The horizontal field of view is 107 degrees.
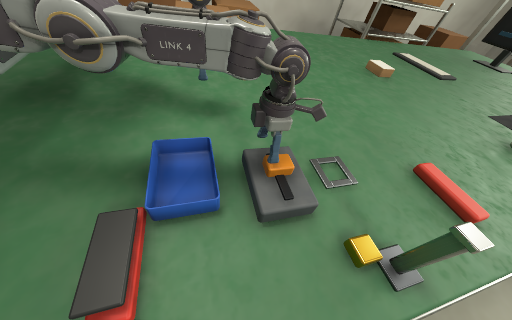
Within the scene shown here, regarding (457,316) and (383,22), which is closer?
(457,316)

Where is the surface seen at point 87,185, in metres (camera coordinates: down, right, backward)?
(0.053, -0.347, -0.391)

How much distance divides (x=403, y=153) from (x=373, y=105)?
308 mm

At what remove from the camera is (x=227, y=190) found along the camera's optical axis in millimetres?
433

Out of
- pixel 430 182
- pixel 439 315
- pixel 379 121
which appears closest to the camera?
pixel 430 182

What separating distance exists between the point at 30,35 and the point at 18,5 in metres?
0.03

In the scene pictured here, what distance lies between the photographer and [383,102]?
0.88 m

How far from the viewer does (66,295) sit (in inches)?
10.76

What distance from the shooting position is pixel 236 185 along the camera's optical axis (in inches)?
17.56

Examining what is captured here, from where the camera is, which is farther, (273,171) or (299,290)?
(273,171)

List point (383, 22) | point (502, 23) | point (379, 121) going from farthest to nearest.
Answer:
point (383, 22)
point (502, 23)
point (379, 121)

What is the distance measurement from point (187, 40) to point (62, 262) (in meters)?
0.39

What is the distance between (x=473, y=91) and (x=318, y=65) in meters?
1.02

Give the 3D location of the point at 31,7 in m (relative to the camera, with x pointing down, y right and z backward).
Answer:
(-0.171, -0.252, -0.213)

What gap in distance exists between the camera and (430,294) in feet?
1.14

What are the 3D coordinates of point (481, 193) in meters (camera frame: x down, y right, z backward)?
(0.098, 0.661, -0.557)

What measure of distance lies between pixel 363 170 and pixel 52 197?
2.378 feet

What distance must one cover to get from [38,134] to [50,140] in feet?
0.13

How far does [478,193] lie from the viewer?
21.84 inches

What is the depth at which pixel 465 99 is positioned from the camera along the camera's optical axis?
1.08 metres

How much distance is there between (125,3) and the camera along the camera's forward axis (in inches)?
71.27

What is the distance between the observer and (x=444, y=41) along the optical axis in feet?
10.33

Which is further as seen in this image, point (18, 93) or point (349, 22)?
point (349, 22)
